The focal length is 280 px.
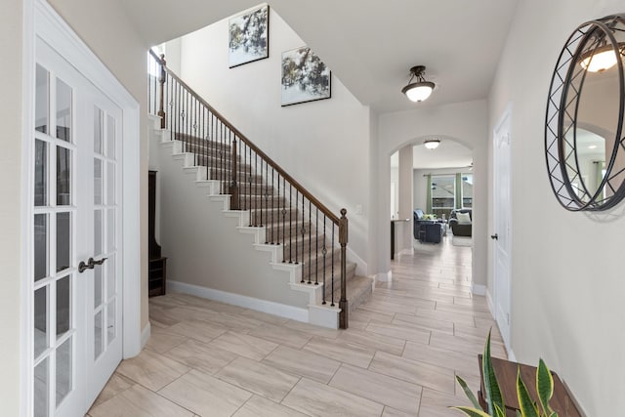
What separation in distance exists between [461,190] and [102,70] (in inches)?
560

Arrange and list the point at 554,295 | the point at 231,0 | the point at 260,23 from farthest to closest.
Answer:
1. the point at 260,23
2. the point at 231,0
3. the point at 554,295

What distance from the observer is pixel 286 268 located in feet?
10.7

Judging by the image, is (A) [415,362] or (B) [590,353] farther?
(A) [415,362]

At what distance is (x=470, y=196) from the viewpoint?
13312 millimetres

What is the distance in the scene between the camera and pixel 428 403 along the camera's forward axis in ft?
6.17

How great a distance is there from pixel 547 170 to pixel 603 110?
1.99ft

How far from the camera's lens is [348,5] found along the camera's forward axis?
215cm

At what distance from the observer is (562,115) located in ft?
4.02

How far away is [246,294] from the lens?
3.52 m

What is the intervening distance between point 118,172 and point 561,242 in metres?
2.87

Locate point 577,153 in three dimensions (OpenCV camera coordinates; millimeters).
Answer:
(1032, -213, 1107)

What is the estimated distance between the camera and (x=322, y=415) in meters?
1.77

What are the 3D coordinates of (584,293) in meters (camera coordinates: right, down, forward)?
(1.04, 0.32, 1.09)

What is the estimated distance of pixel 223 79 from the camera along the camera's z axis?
5.71m

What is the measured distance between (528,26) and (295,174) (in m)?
3.52

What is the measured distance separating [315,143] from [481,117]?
8.02 ft

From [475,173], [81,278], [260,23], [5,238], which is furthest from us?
[260,23]

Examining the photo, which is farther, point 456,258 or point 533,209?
point 456,258

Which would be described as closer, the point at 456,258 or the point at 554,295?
the point at 554,295

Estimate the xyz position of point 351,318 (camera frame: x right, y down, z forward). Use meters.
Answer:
(0.44, 1.25, 3.21)

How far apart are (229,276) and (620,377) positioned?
3.43m

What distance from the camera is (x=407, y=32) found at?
2.51 metres
